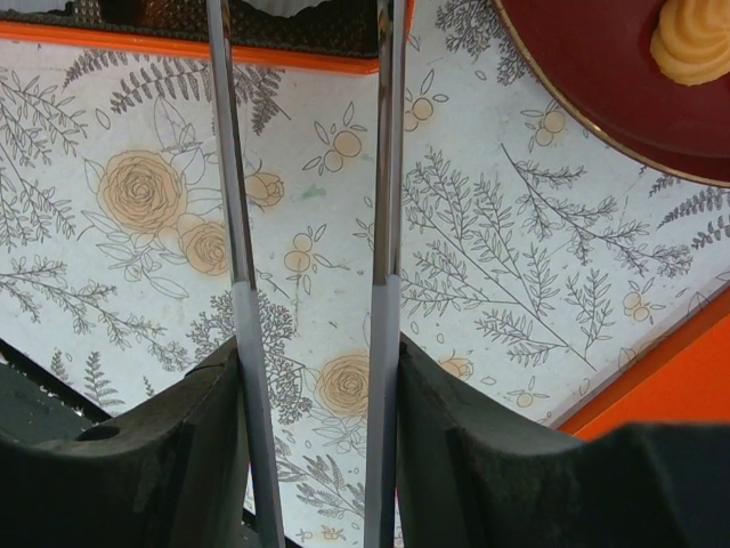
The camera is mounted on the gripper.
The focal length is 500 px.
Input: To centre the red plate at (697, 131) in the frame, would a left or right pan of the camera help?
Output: Right.
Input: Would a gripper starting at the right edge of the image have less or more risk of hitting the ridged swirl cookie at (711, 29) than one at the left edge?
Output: More.
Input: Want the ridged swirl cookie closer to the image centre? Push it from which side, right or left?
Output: Right.
